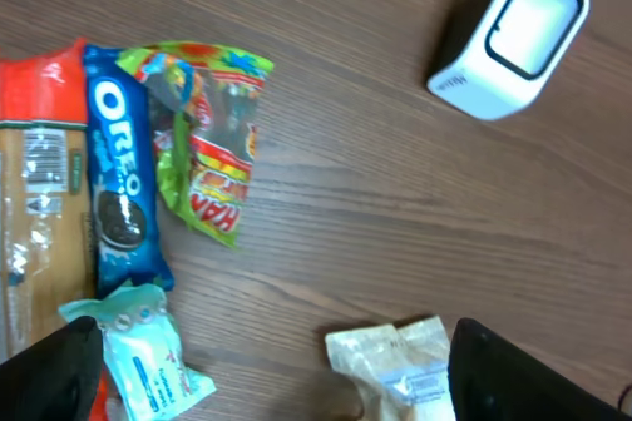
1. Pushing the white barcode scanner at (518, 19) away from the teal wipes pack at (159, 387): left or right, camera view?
right
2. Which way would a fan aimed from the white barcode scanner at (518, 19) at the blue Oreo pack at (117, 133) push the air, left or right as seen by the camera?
left
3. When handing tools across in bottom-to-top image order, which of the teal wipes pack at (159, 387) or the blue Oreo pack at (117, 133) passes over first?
the teal wipes pack
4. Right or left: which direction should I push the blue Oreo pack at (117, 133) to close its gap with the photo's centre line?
right
